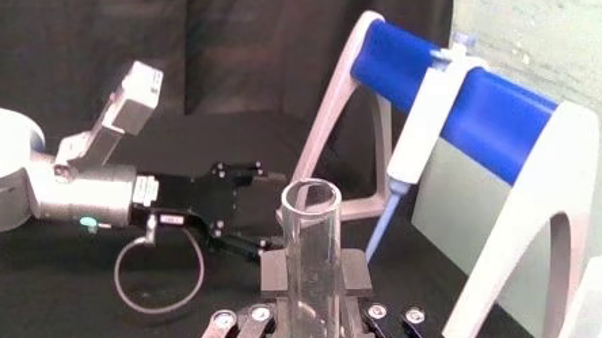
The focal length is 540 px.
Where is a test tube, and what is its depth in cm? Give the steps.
Position in the image: (311, 200)
Edge pixels: (287, 278), (340, 277)
Apparent size = sqrt((340 - 287)^2 + (278 - 277)^2) = 53 px
Actual size: about 1.4 cm
Depth = focal length * actual size / apparent size = 540 * 1.4 / 53 = 14.3 cm
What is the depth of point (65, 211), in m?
0.467
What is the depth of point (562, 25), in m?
0.811
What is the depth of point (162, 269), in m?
0.572
